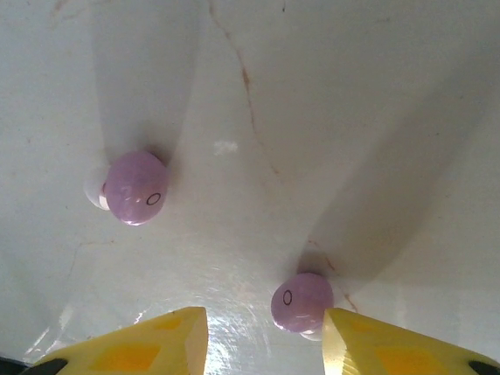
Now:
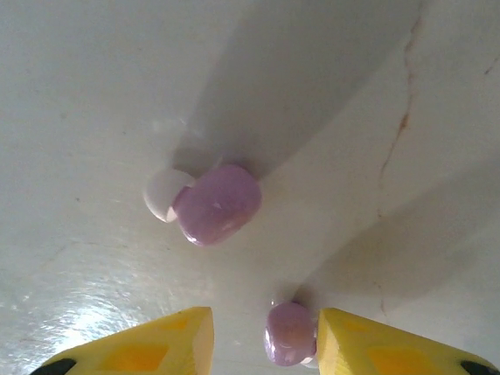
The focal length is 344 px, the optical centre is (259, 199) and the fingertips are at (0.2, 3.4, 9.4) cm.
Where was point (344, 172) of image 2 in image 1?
[226, 136]
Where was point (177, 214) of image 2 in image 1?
[107, 201]
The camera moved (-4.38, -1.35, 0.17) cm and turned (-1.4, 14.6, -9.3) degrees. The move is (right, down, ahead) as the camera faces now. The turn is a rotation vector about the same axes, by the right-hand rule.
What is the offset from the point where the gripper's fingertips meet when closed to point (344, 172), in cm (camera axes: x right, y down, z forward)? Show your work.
Same point in image 1: (226, 136)
Lens distortion: small
Corrected for the turn = (226, 136) rotated by (1.4, -14.6, 9.3) degrees = (146, 111)
Shift in x = 146 - 344 = -198 px
Pixels from centre = 146 - 259 = -113 px
Depth = (focal length · move right - pixels from centre · move ahead) / shift = (344 · (-4.38) - (-113) · 0.17) / (-198) = (-1506.72 - (-19.21)) / (-198) = -1487.51 / (-198) = 7.5 cm
Right of the camera = (x - centre x) · depth / focal length = (344 - 259) · 7.5 / 344 = 1.9 cm
Down from the camera = (y - centre y) · depth / focal length = (172 - 199) · 7.5 / 344 = -0.6 cm
Offset = (right, down, depth) - fingertips = (1.9, -0.6, 7.5) - (0.2, 3.4, 9.4) = (1.7, -4.0, -1.9) cm
If I closed now, would that point be between the fingertips? no
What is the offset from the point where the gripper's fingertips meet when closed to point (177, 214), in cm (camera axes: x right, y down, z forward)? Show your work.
Same point in image 1: (107, 201)
Lens distortion: small
Corrected for the turn = (107, 201) rotated by (1.4, -14.6, 9.3) degrees = (-11, 156)
Shift in x = -11 - 177 = -188 px
Pixels from centre = -11 - 259 = -270 px
Depth = (focal length · move right - pixels from centre · move ahead) / shift = (344 · (-4.38) - (-270) · 0.17) / (-188) = (-1506.72 - (-45.9)) / (-188) = -1460.82 / (-188) = 7.8 cm
Right of the camera = (x - centre x) · depth / focal length = (177 - 259) · 7.8 / 344 = -1.9 cm
Down from the camera = (y - centre y) · depth / focal length = (214 - 199) · 7.8 / 344 = 0.3 cm
Offset = (right, down, depth) - fingertips = (-1.9, 0.3, 7.8) - (0.2, 3.4, 9.4) = (-2.1, -3.1, -1.6) cm
If I closed now, would that point be between the fingertips? no
